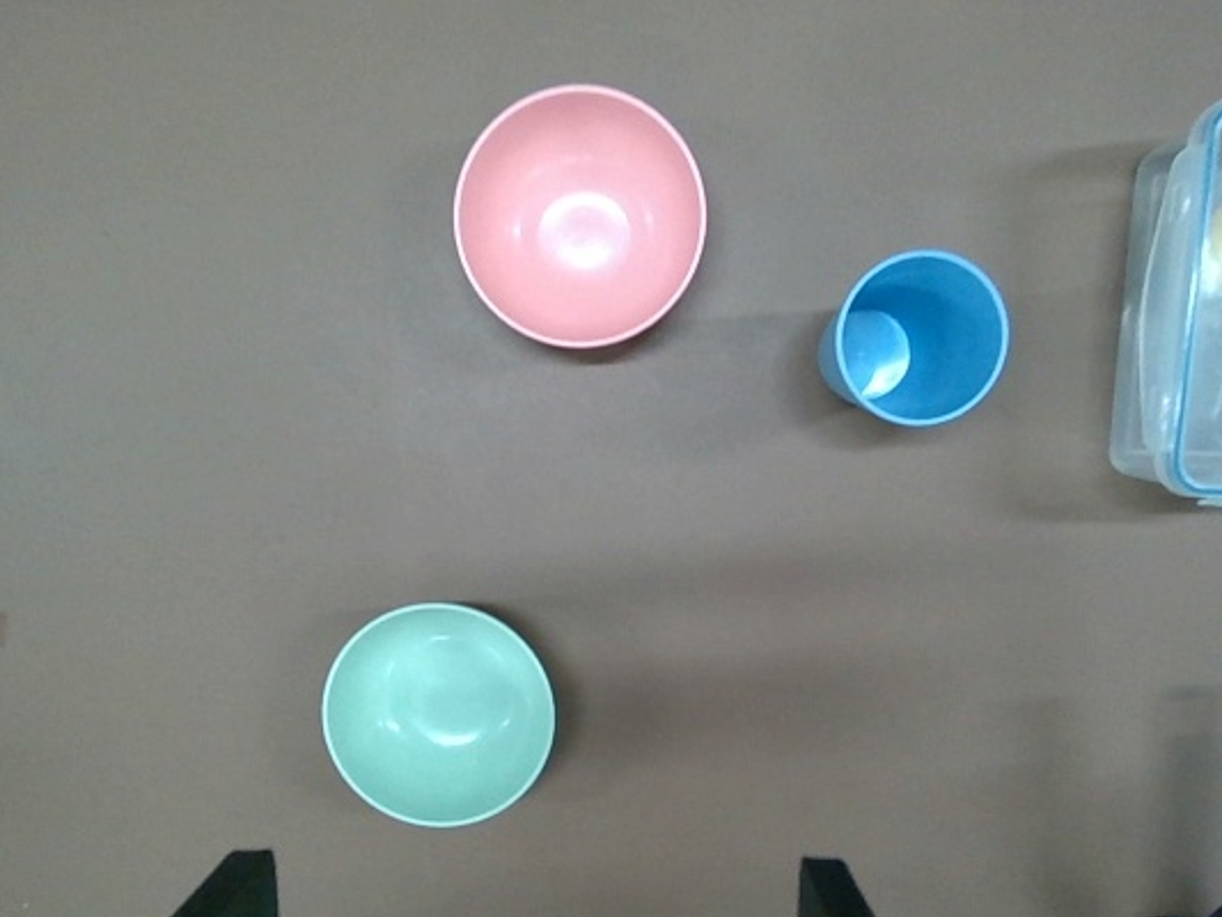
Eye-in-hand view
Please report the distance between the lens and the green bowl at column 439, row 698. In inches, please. Roughly 21.9 inches.
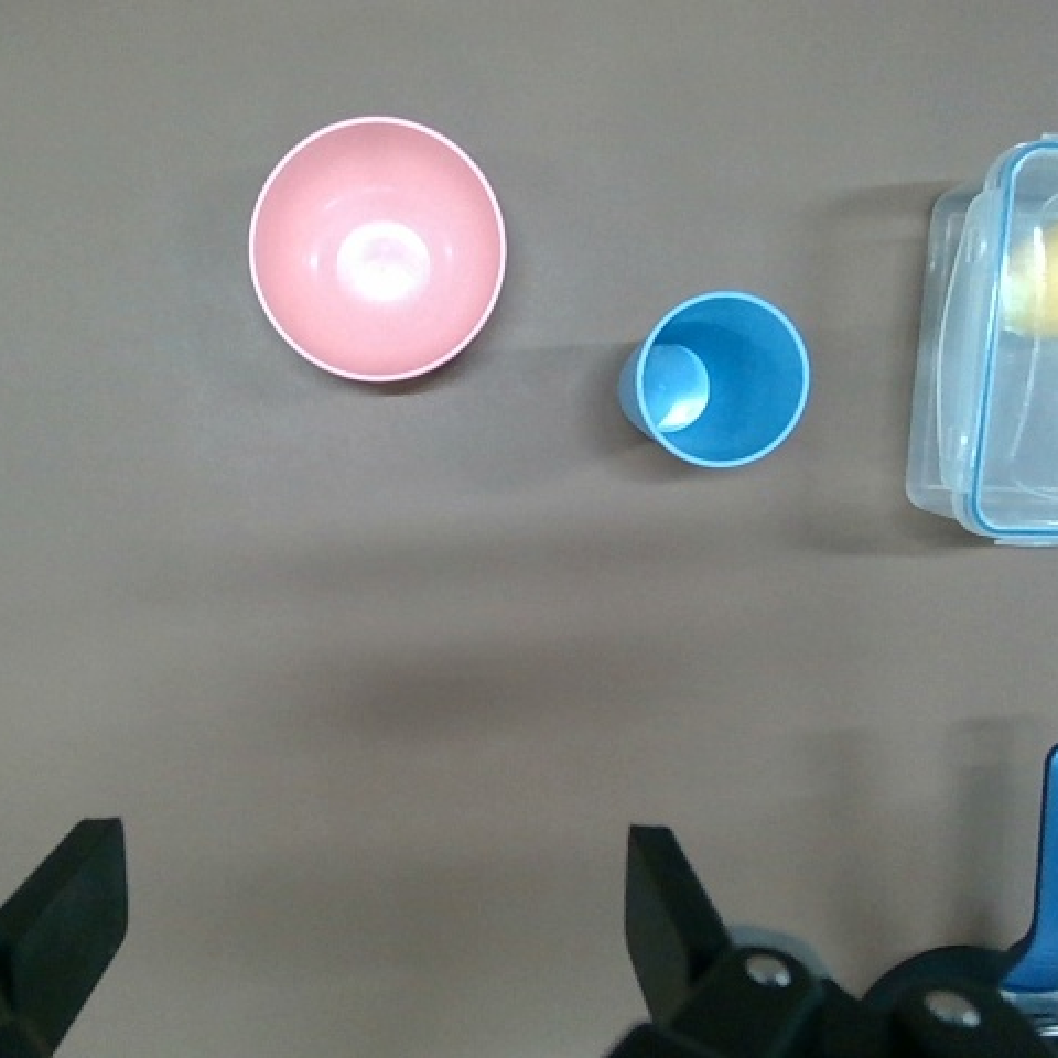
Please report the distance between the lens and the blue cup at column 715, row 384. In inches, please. Roughly 19.7 inches.
